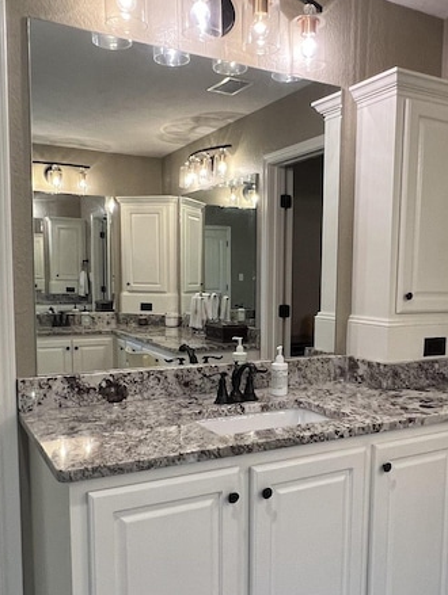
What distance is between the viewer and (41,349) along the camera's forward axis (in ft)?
6.28

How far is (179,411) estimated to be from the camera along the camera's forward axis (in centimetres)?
188

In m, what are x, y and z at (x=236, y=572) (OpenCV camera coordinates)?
(0.04, 0.73, 1.48)

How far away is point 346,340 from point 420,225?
21.8 inches

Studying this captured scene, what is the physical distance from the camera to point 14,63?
1855 mm

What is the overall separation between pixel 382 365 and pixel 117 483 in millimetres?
1258

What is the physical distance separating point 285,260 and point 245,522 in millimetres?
1164

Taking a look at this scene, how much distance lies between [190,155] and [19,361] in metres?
0.94

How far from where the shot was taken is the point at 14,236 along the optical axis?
186 cm

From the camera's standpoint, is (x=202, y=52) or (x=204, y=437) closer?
(x=204, y=437)

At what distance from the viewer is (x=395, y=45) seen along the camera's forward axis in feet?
7.98

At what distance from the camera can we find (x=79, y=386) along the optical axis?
1.93 metres

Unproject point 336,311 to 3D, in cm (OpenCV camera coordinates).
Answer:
(47, 6, 237)

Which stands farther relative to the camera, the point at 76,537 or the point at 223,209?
the point at 223,209

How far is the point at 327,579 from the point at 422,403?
681 millimetres

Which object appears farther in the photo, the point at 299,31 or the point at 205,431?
the point at 299,31

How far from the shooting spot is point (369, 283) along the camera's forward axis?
7.51 feet

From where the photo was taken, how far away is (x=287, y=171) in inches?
93.1

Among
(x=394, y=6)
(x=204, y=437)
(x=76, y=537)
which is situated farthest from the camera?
(x=394, y=6)

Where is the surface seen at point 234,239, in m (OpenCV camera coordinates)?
(0.05, -0.22, 2.27)

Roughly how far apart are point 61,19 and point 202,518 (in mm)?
1555

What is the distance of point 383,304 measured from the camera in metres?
2.22

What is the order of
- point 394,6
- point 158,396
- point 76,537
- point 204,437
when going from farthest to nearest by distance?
point 394,6 > point 158,396 > point 204,437 > point 76,537
